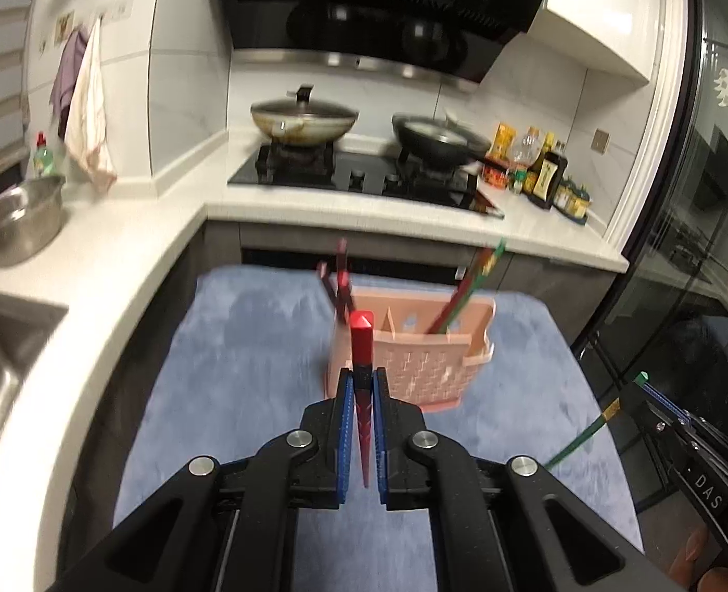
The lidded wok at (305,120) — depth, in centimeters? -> I'd estimate 71.5 cm.
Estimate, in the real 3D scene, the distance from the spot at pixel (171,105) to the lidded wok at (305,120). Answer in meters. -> About 0.352 m apart.
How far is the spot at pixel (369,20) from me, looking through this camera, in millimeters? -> 716 mm.
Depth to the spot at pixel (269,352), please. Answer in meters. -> Roughly 0.433 m.
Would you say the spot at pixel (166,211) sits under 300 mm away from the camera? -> no
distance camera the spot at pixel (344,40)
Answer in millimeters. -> Maybe 792 mm.
